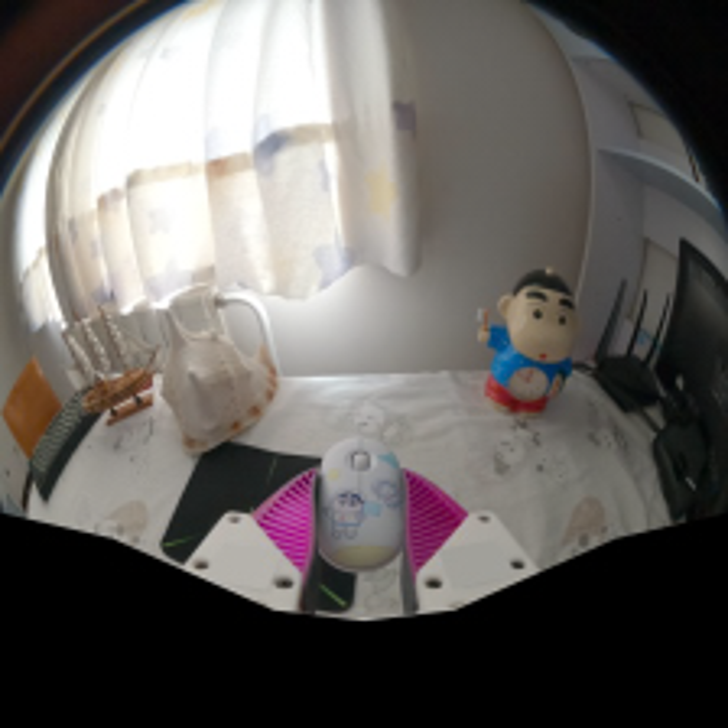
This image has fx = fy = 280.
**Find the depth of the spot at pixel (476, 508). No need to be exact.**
It's 12 in away.

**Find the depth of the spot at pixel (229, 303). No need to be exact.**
It's 25 in away.

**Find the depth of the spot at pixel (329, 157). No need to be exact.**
It's 17 in away.

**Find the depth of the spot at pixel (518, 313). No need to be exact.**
It's 13 in away.

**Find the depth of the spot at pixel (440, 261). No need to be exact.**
It's 25 in away.

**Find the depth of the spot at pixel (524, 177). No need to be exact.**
It's 19 in away.

